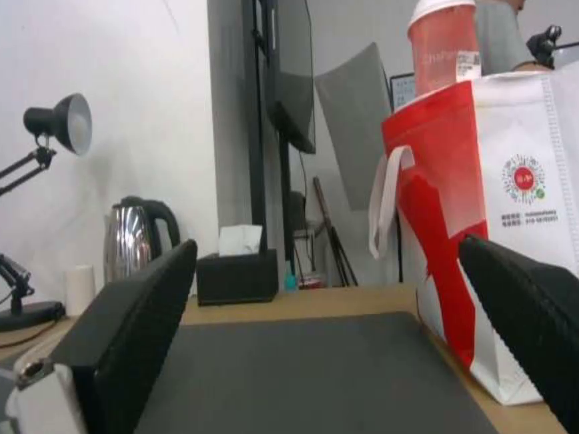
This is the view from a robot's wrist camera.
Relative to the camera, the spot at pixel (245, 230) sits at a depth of 0.92 m.
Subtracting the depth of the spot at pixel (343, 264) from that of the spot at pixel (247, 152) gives -1.89 m.
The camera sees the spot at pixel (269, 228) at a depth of 1.29 m.
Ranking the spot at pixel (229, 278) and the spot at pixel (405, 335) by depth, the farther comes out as the spot at pixel (229, 278).
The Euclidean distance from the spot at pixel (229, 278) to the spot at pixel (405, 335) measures 0.47 m.
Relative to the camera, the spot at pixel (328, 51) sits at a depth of 3.01 m.
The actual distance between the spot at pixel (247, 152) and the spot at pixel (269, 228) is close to 0.24 m.
